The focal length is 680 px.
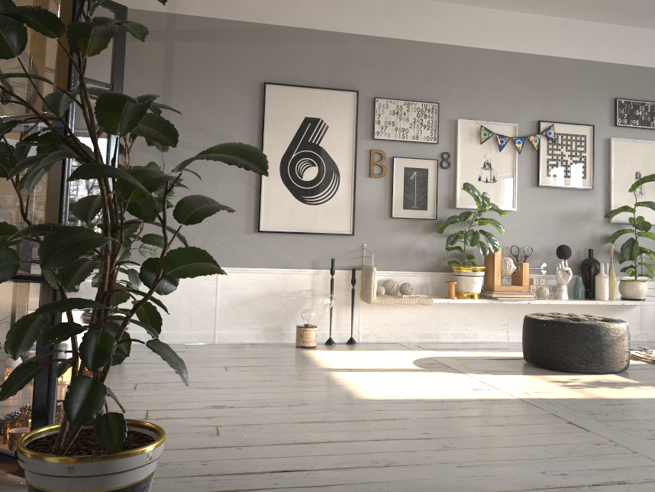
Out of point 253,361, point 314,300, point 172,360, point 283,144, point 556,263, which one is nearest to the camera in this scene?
point 172,360

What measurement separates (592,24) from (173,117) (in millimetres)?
3989

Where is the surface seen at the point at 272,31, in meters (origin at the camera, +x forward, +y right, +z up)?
(5.53, -0.46, 1.79)

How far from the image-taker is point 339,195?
18.6ft

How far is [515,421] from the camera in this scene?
3255 mm

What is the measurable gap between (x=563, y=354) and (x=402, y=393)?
140cm

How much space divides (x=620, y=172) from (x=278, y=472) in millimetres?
5022

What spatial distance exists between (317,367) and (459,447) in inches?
70.2

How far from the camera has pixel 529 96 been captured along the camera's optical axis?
19.9 ft

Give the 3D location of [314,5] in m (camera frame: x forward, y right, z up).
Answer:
(5.61, -0.12, 2.04)

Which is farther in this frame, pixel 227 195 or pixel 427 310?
pixel 427 310

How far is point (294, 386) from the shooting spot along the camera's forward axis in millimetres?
3893

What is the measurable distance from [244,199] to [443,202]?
1738mm

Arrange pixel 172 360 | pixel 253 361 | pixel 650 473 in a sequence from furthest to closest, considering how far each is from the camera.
1. pixel 253 361
2. pixel 650 473
3. pixel 172 360

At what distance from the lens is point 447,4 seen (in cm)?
588

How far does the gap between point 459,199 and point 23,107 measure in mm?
4155

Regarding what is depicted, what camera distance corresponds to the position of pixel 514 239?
604cm

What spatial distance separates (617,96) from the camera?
20.6ft

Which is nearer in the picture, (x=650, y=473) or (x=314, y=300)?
(x=650, y=473)

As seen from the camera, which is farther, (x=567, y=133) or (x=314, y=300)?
(x=567, y=133)

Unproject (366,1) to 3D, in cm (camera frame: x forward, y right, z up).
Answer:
(571, 34, 212)

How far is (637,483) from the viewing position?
2436mm

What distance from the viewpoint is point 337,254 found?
18.6ft
